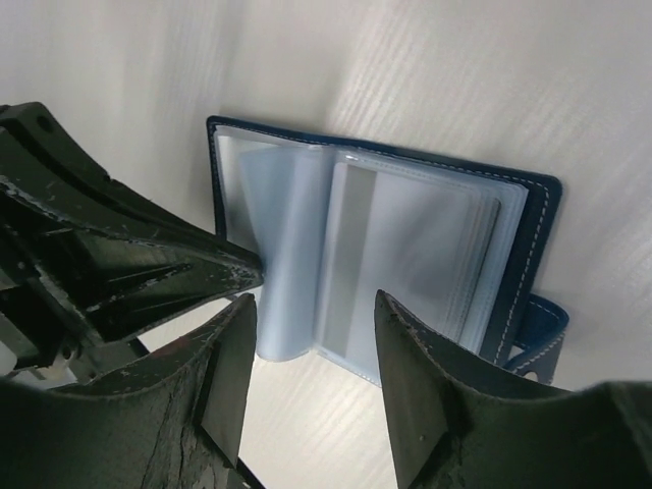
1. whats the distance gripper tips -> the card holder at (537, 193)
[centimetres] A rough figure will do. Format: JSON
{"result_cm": 8}
